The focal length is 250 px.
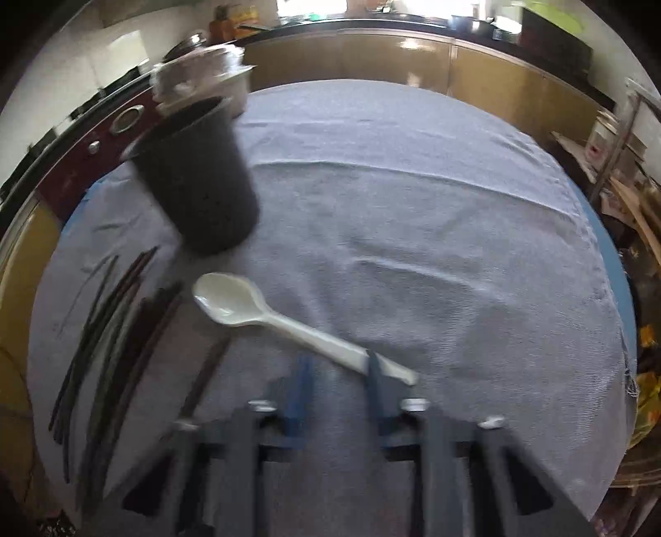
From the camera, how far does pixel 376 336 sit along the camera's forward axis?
140mm

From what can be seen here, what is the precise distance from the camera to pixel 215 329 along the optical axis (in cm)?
15.0

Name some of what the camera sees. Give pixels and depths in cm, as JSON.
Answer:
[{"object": "cup", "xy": [198, 186], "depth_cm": 13.3}, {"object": "chopsticks", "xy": [131, 345], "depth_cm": 14.7}]

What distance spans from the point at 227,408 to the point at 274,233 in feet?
0.419

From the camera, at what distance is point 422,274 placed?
157 millimetres

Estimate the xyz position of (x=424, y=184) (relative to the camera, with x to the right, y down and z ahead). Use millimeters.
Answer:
(80, -95, 202)

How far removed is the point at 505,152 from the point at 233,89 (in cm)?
42.0

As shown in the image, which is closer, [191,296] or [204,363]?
[204,363]

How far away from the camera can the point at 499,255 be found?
15.9 cm

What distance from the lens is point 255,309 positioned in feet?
0.493

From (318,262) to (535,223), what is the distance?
199 mm

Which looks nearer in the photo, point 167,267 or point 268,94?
point 167,267

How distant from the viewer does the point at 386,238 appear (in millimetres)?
174

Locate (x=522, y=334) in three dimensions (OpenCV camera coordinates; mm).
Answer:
(121, 28, 129)

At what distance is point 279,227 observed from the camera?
189mm

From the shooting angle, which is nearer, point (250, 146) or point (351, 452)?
point (351, 452)

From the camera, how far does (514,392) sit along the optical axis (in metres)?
0.113

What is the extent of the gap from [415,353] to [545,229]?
179 millimetres
